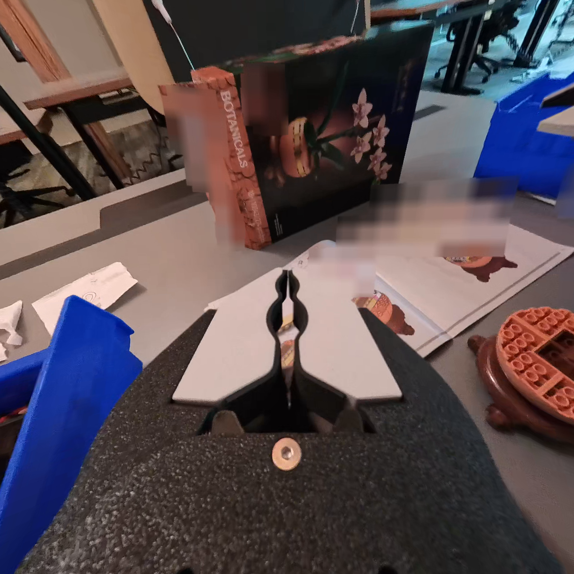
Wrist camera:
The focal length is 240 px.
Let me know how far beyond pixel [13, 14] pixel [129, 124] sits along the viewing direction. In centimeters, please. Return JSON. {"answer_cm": 193.4}
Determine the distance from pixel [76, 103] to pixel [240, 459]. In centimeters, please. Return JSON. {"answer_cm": 181.5}
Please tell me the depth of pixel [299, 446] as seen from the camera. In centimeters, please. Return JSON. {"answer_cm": 5.1}
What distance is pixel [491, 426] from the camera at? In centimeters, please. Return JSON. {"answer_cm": 17.9}
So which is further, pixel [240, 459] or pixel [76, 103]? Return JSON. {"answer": "pixel [76, 103]"}
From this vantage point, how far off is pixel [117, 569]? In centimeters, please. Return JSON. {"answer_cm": 3.7}
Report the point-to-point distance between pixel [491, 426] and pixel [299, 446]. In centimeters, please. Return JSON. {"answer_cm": 20.8}
